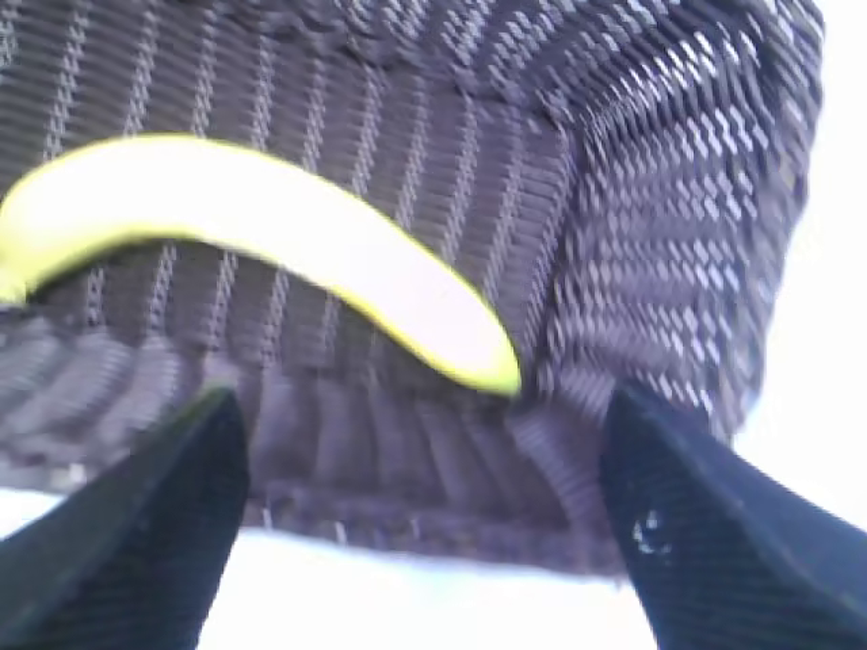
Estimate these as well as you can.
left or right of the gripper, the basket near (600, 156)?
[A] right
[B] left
[A] right
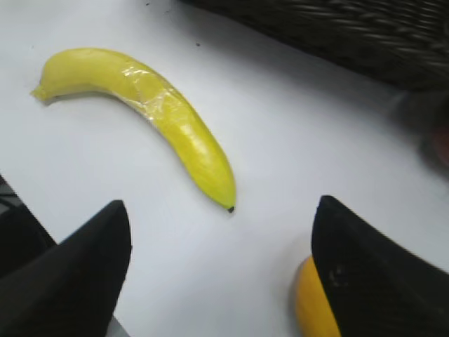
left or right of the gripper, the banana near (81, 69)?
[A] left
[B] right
[A] left
